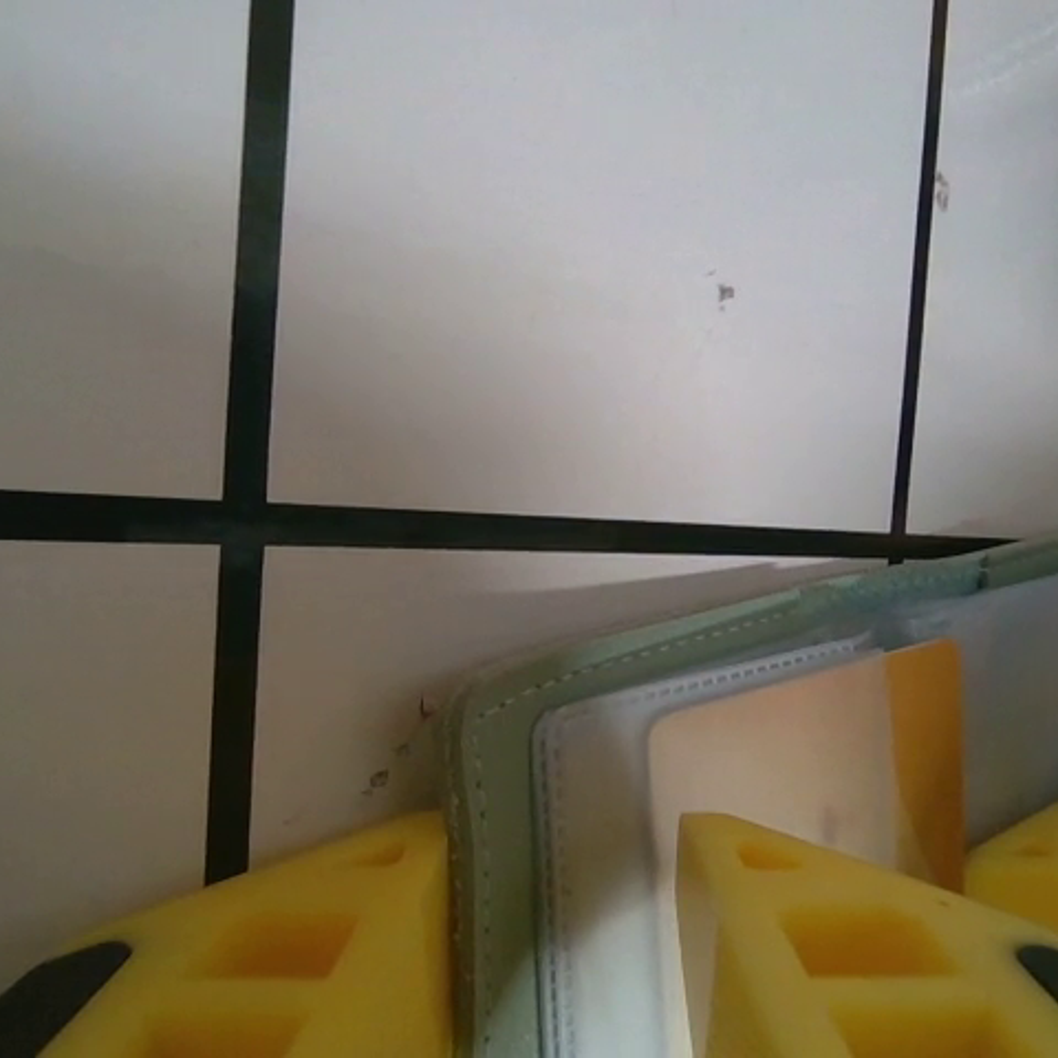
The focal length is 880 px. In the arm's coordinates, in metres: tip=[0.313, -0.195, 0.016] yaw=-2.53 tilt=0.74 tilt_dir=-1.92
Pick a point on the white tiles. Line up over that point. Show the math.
White tiles: pixel (587, 265)
Spot straight below the gripper: (572, 851)
Error right in the picture ≈ 0.007 m
Error up in the picture ≈ 0.064 m
Picture right, in the arm's axes = (cos(yaw), sin(yaw)) = (cos(-2.53), sin(-2.53)) = (-0.819, -0.574)
Picture up, in the arm's axes = (-sin(yaw), cos(yaw)) = (0.574, -0.819)
Move = error right · picture right + error up · picture up = 0.007 · (-0.819, -0.574) + 0.064 · (0.574, -0.819) = (0.031, -0.056) m
Goal = tip + move = (0.313, -0.195) + (0.031, -0.056) = (0.344, -0.251) m
Distance to move = √(0.031² + (-0.056)²) = 0.064 m
Lined up to begin with (within 0.02 m)? 0.064 ≥ 0.02, so no
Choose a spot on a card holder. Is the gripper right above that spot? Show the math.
Card holder: pixel (488, 882)
Spot straight below the gripper: (572, 851)
Error right in the picture ≈ -0.011 m
Error up in the picture ≈ -0.001 m
Picture right, in the arm's axes = (cos(yaw), sin(yaw)) = (cos(-2.53), sin(-2.53)) = (-0.819, -0.574)
Picture up, in the arm's axes = (-sin(yaw), cos(yaw)) = (0.574, -0.819)
Move = error right · picture right + error up · picture up = -0.011 · (-0.819, -0.574) + (-0.001) · (0.574, -0.819) = (0.008, 0.007) m
Goal = tip + move = (0.313, -0.195) + (0.008, 0.007) = (0.321, -0.188) m
Distance to move = √(0.008² + 0.007²) = 0.011 m
Lined up (within 0.02 m)? 0.011 < 0.02, so yes
